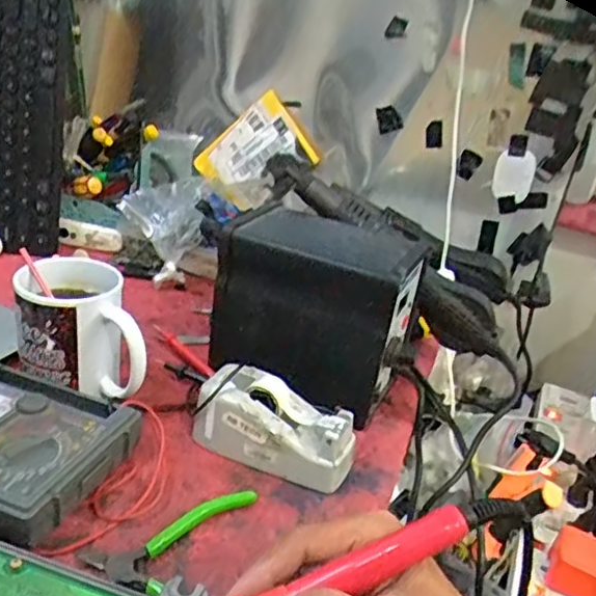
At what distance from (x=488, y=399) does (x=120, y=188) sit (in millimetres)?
513

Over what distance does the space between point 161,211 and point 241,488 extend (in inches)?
15.48

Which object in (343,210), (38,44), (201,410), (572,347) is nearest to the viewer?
(201,410)

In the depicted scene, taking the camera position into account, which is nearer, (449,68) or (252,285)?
(252,285)

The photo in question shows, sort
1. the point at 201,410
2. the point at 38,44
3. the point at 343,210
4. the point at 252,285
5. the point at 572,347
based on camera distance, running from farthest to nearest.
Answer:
the point at 572,347, the point at 38,44, the point at 343,210, the point at 252,285, the point at 201,410

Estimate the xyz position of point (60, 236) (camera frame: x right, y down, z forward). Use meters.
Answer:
(-0.285, -0.074, 0.782)

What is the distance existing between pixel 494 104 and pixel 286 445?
477mm

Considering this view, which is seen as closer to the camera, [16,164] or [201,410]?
[201,410]

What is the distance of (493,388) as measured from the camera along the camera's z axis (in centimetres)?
81.4

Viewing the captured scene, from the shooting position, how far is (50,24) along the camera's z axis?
724 mm

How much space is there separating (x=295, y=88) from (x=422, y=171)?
18.1cm

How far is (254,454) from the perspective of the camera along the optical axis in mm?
473

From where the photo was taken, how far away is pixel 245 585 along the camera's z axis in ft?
0.946

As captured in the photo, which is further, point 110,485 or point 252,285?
point 252,285

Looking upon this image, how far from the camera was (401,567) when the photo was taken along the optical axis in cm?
28.8

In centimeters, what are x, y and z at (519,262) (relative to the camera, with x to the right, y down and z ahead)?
(25.3, -4.0, 77.8)

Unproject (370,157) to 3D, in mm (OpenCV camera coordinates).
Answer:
(87, -171, 824)

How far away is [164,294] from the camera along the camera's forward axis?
722mm

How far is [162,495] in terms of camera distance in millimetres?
437

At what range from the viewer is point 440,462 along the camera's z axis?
694 millimetres

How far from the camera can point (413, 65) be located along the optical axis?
2.579 feet

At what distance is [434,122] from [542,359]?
0.471 metres

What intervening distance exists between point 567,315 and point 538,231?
22.5 cm
